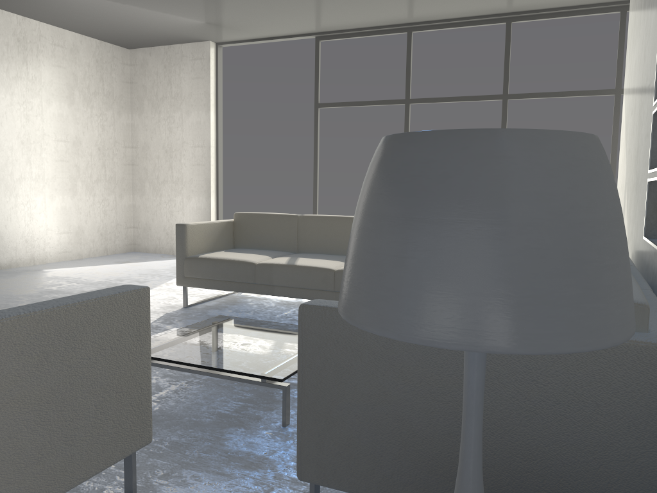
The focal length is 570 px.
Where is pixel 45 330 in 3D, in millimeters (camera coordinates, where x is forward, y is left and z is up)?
(1227, 611, -181)

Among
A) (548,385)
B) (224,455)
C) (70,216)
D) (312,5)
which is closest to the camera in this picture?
(548,385)

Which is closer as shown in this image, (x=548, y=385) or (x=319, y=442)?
(x=548, y=385)

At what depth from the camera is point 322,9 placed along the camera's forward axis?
5275 mm

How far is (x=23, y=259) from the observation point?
5.82m

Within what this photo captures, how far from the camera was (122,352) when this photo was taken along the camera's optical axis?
4.73 ft

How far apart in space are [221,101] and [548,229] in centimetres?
656

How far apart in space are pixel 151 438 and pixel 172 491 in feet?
0.59

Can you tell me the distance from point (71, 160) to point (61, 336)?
5627mm

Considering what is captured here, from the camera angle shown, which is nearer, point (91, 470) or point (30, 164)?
point (91, 470)

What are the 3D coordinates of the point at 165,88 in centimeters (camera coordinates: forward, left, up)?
(681, 195, 188)

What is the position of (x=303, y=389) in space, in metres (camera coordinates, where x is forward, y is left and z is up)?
(1.36, 0.06, -0.34)

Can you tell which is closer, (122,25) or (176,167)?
(122,25)

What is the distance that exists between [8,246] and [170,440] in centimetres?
461

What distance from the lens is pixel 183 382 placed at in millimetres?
2496

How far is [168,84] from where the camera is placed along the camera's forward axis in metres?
6.79

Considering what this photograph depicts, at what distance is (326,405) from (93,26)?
5917 millimetres

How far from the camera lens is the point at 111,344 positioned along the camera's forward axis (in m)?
1.40

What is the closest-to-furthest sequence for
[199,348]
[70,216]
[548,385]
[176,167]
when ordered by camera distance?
[548,385]
[199,348]
[70,216]
[176,167]

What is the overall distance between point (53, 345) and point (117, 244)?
6.09 meters

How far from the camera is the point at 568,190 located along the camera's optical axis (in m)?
0.55

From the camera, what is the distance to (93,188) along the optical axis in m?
6.60

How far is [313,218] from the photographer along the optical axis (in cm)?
419
